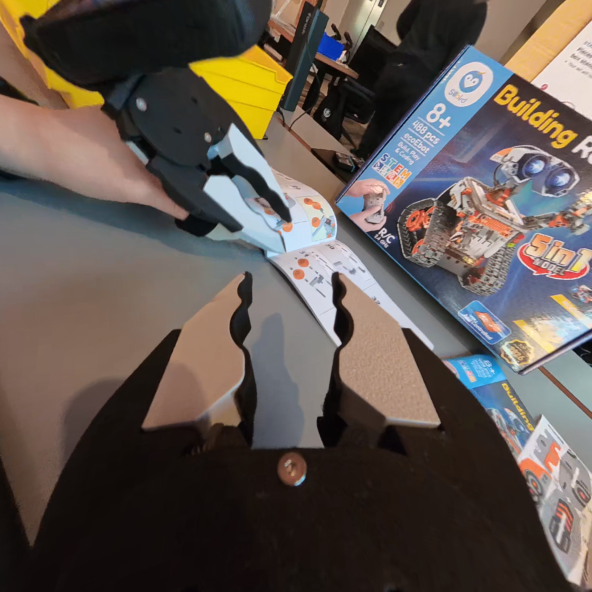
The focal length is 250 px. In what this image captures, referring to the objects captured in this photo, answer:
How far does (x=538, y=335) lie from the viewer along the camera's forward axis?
0.28 metres

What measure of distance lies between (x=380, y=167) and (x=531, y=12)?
286.95 inches

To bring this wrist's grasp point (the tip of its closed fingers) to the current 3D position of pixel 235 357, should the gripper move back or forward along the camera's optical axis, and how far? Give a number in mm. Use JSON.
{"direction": "back", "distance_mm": 73}

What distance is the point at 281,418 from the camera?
17.4 centimetres

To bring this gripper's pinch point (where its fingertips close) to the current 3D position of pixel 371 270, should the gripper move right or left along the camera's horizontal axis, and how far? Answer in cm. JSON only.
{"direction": "right", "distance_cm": 10.5}

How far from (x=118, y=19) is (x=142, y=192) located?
94mm

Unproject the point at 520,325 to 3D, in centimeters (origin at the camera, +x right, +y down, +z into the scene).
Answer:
(25.9, 3.4, 28.6)

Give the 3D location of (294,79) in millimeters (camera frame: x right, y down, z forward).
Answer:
(-4, -496, 569)

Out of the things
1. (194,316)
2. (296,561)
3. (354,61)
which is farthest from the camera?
(354,61)

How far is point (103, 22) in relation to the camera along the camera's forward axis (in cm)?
10.6

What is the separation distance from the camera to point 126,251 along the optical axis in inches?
7.86

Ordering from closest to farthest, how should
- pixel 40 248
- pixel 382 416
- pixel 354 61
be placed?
pixel 382 416
pixel 40 248
pixel 354 61

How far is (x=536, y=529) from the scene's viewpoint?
1.79 inches

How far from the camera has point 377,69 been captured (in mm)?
2444

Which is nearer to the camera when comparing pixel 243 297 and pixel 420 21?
pixel 243 297

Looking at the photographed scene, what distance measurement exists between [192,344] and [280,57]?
380.9 centimetres

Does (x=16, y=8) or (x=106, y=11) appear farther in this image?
(x=16, y=8)

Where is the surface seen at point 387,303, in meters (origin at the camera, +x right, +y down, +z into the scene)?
(0.112, 0.010, 0.305)

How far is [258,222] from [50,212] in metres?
0.16

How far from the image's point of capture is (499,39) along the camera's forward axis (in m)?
4.56

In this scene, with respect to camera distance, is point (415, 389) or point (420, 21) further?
point (420, 21)

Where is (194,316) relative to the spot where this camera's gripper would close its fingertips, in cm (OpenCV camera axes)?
(-3.9, 2.1, -5.4)

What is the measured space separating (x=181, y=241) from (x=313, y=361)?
0.532 feet

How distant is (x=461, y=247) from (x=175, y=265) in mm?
319

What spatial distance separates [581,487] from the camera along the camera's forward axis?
25.5 centimetres

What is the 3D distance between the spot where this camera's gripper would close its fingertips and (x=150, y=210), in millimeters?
174

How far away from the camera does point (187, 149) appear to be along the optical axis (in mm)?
163
